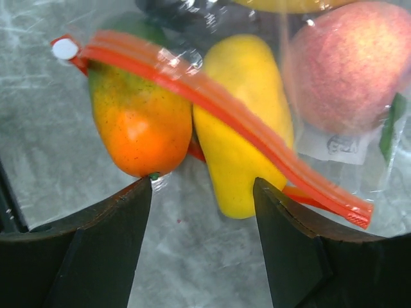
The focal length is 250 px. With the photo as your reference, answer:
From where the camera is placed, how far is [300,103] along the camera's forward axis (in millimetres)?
183

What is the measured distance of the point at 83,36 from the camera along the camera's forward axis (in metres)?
0.211

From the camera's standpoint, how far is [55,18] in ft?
0.699

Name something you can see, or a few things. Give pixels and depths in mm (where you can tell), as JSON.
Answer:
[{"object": "orange-red zip strip", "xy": [212, 106], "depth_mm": 124}, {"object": "yellow fruit", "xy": [239, 160], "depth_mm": 148}, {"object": "green-orange mango", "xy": [138, 122], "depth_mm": 135}, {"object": "pink peach", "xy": [347, 64]}]

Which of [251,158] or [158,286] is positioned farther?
[158,286]

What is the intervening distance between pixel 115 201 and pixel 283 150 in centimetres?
8.9

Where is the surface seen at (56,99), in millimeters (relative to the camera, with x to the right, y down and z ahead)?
(-129, -45, 209)

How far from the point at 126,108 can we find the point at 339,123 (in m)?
0.144

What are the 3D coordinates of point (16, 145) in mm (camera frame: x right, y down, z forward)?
(-162, -6, 208)

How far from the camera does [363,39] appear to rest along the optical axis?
155 mm

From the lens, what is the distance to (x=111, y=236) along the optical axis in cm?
9.2

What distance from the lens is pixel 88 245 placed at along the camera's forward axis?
75 mm

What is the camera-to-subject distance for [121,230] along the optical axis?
0.102 m

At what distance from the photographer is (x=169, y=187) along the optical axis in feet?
0.658

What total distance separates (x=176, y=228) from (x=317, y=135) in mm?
129

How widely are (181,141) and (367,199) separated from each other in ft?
0.499

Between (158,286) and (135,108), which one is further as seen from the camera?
(158,286)
